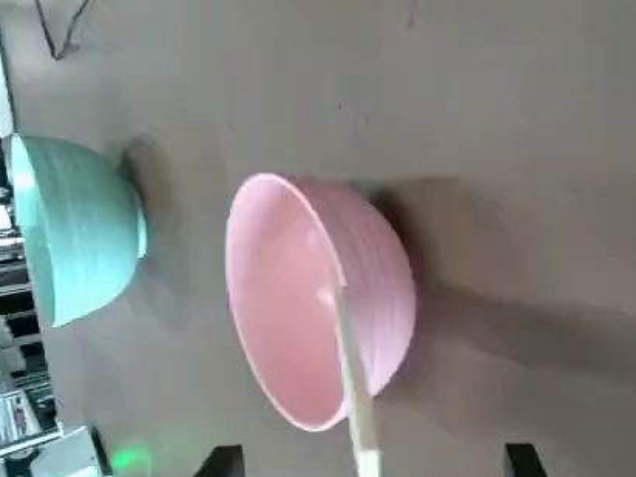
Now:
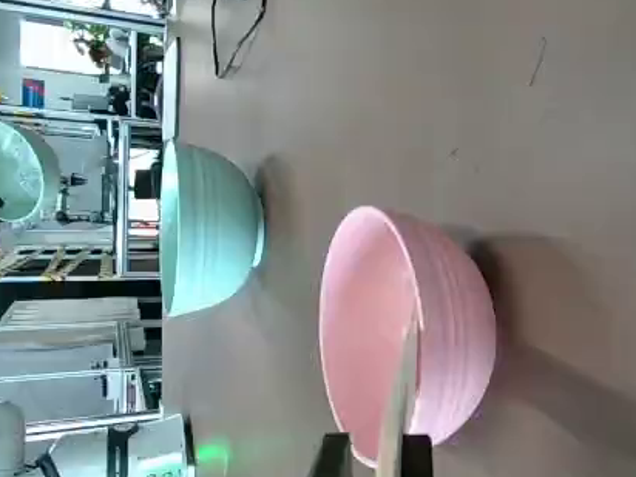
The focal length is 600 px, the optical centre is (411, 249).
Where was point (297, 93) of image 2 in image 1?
[154, 66]
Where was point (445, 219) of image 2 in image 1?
[342, 176]
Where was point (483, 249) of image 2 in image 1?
[388, 199]
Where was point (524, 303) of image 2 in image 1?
[436, 244]
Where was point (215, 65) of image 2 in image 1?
[49, 46]
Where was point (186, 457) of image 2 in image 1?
[100, 469]
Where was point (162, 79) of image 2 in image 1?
out of view
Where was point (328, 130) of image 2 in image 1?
[197, 101]
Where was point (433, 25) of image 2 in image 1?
out of view
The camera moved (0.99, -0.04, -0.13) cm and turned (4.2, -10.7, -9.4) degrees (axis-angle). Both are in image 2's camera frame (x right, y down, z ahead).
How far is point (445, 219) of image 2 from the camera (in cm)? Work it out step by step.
In image 1: (342, 176)
Lens distortion: small
Without the rotation = (342, 176) rotated by (-4.2, 10.7, 9.4) degrees = (463, 219)
Disparity in x = 463 - 445 = 18 px
Pixels from centre = 463 - 411 = 52 px
Depth = (focal length × move right - pixels from centre × move ahead) / disparity = (600 × 0.99 - 52 × (-0.13)) / 18 = (594 - (-6.76)) / 18 = 600.76 / 18 = 33.4 cm
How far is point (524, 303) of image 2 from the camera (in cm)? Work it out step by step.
In image 1: (436, 244)
Lens distortion: small
Without the rotation = (436, 244) rotated by (-4.2, 10.7, 9.4) degrees = (547, 302)
Disparity in x = 547 - 524 = 23 px
Pixels from centre = 547 - 411 = 136 px
Depth = (focal length × move right - pixels from centre × move ahead) / disparity = (600 × 0.99 - 136 × (-0.13)) / 23 = (594 - (-17.68)) / 23 = 611.68 / 23 = 26.6 cm
